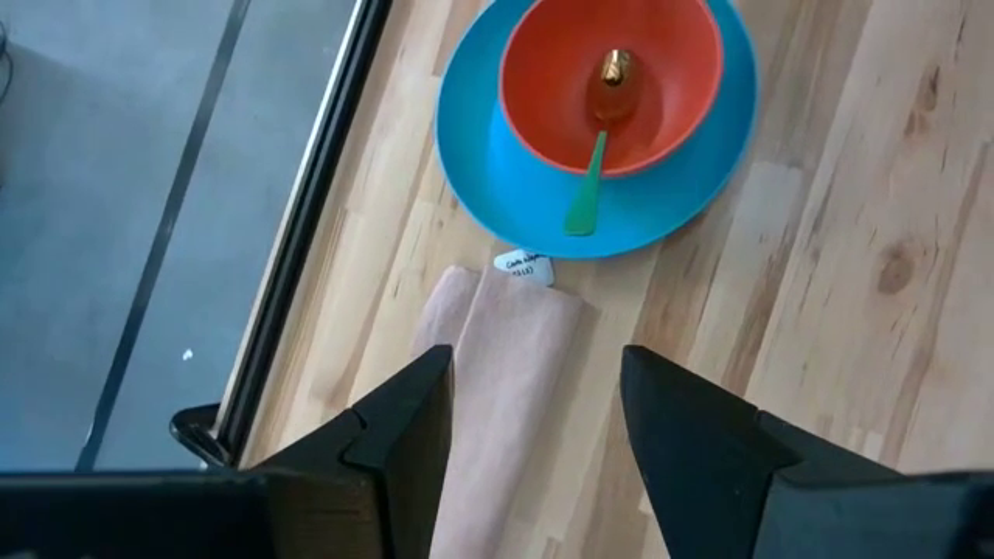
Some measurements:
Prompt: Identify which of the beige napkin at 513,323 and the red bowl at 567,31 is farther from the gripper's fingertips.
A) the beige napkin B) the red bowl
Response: B

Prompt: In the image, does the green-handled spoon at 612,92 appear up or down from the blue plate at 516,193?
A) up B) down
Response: A

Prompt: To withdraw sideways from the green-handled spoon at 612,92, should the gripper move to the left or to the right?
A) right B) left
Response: B

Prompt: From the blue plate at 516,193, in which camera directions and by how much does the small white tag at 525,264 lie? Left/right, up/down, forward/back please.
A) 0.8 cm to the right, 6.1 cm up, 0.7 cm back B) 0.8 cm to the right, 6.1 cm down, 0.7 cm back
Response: B

